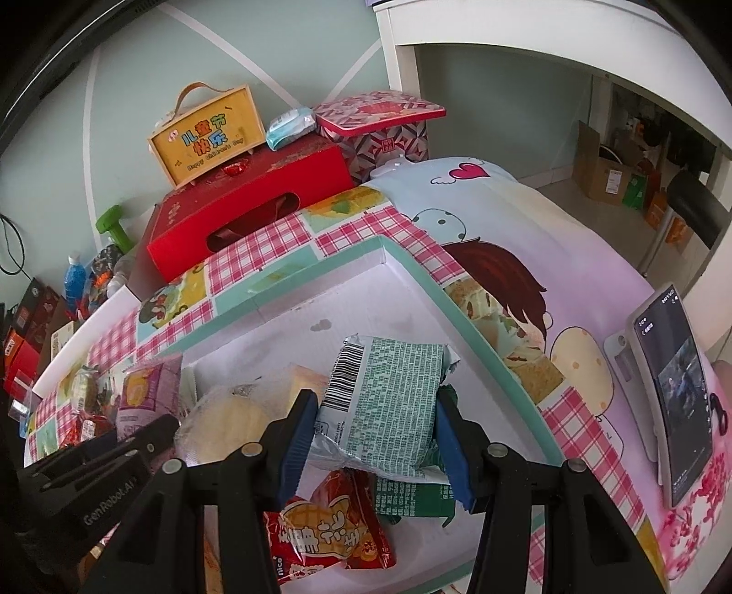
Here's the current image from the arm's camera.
Tell me the distance from the viewpoint to the surface at (x=262, y=323).
=> 9 inches.
depth from camera for the red waffle packet located at (x=328, y=525)
=> About 4 inches from the camera.
Quick one: depth of the purple packet located at (x=141, y=393)?
=> 5 inches, roughly.
Identify whichever of the bread located at (x=225, y=424) and the green-and-white packet located at (x=389, y=402) lies farther from the camera.
=> I think the bread.
Is the surface at (x=393, y=376) further away from the camera than the surface at (x=219, y=125)?
=> nope
how far away is the surface at (x=393, y=376) from the bread located at (x=225, y=424)
=> About 4 inches.
How far does the camera sit from the surface at (x=294, y=472)?
=> Somewhere near 3 inches.
